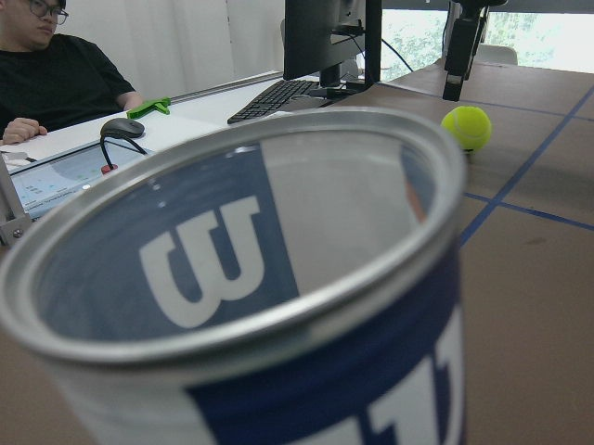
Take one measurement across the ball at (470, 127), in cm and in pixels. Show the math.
True span ≈ 6.6 cm
Edges: (454, 109), (485, 144)
Span in the image = √((485 − 454)² + (144 − 109)²) = 47 px
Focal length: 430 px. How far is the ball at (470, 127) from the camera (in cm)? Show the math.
Depth = focal length × true span / span in the image = 430 × 6.6 / 47 = 60.4 cm
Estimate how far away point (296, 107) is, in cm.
101.7
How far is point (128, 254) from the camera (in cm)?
13.3
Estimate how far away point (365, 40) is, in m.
1.146
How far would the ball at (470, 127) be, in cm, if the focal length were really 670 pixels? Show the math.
Depth = focal length × true span / span in the image = 670 × 6.6 / 47 = 94.1 cm
